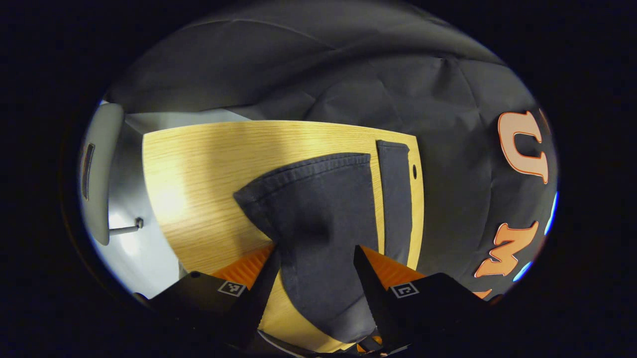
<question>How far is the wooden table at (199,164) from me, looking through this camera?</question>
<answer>The wooden table at (199,164) sits about 109 mm away.</answer>
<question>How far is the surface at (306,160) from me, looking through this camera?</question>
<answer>The surface at (306,160) sits about 185 mm away.</answer>
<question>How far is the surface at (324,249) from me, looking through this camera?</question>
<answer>The surface at (324,249) sits about 195 mm away.</answer>
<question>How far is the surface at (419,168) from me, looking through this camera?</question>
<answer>The surface at (419,168) sits about 583 mm away.</answer>
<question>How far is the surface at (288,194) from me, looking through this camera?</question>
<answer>The surface at (288,194) sits about 165 mm away.</answer>
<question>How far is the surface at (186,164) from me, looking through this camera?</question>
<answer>The surface at (186,164) sits about 100 mm away.</answer>
